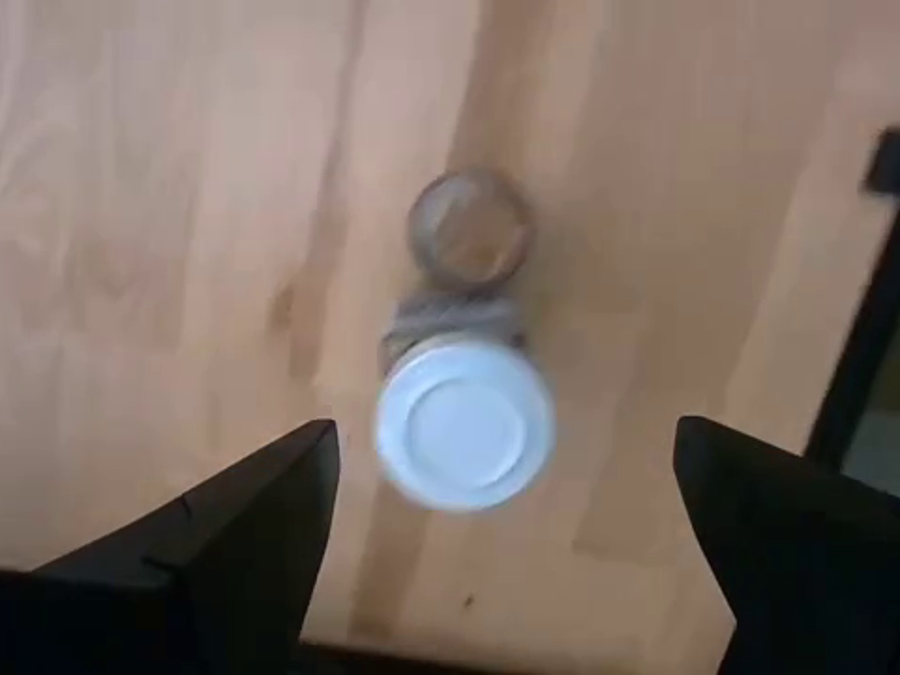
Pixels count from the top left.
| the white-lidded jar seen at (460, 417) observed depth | 0.148 meters. |
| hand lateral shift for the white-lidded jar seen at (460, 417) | Left: 0.006 meters. |
